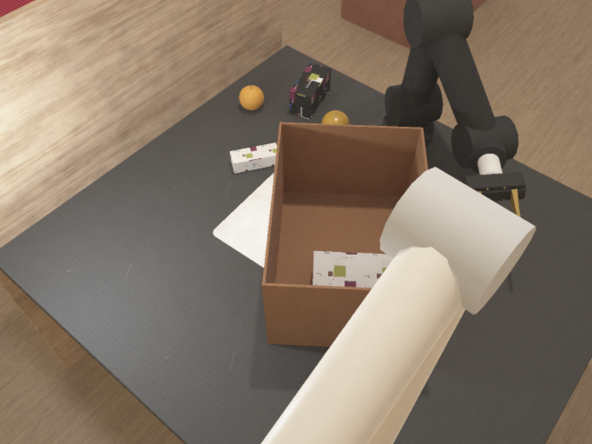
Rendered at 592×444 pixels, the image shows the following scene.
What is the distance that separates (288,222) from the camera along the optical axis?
1.29m

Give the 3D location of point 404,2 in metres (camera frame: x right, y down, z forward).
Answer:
(0.506, -1.027, 2.623)

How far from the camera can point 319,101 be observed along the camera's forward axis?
5.002ft

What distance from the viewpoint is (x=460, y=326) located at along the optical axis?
1.13 meters

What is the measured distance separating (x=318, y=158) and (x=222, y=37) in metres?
0.51

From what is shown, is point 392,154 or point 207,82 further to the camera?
point 207,82

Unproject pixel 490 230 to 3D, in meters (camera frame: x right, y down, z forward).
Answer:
(0.151, 0.007, 0.435)

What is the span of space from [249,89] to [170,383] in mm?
795

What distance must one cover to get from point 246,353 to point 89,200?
55.6 cm

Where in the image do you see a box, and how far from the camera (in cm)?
(310, 90), 146.7 cm

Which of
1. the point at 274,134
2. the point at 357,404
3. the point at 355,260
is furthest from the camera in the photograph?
the point at 274,134

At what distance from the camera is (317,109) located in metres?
1.54

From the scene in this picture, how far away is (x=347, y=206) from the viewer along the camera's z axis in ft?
4.33

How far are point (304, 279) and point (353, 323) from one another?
74.7 centimetres

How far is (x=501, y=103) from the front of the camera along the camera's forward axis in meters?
2.52

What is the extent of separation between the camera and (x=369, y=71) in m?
2.66

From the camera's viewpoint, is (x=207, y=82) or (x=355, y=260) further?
(x=207, y=82)

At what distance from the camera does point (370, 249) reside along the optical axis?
124.3 centimetres
